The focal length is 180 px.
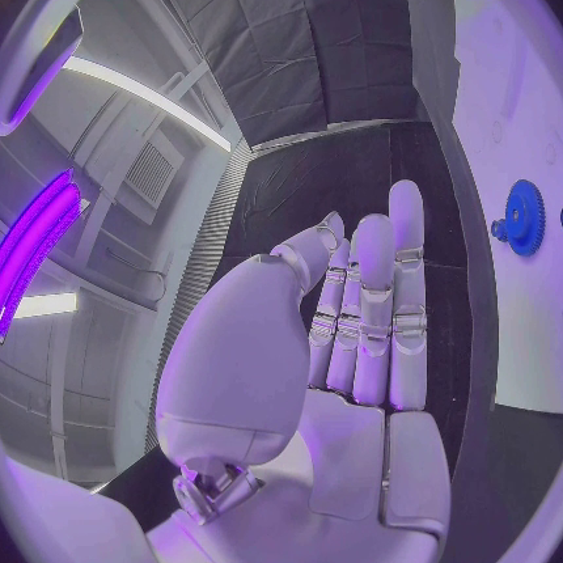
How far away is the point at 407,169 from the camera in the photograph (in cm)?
77.7

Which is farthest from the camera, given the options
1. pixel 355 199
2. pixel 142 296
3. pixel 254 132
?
pixel 142 296

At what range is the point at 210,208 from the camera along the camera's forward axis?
149.6 cm

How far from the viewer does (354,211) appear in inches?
33.27

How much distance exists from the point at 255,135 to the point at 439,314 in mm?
1475

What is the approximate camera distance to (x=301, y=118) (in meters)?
1.034

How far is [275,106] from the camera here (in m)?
0.987

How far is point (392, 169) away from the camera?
0.811 m

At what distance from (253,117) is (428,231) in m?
1.246

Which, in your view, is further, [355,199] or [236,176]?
[236,176]

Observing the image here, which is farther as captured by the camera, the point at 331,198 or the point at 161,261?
the point at 161,261

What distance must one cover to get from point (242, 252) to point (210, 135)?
3.892 feet

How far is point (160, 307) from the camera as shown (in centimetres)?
154.6

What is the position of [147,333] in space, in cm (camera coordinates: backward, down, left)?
(-147.4, 40.7, 135.7)

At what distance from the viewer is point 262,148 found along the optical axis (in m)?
1.383

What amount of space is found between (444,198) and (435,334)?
0.581 m

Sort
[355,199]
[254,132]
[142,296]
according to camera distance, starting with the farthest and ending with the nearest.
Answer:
[142,296]
[254,132]
[355,199]

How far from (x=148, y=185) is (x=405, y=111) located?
2.306 m

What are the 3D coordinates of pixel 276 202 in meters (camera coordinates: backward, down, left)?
(-1.106, -0.410, 0.032)

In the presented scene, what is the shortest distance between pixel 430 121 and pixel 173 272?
2.373 meters

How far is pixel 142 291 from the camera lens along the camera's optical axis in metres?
1.564

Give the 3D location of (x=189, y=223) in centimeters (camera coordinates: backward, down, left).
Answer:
(-162.4, -47.0, 93.1)
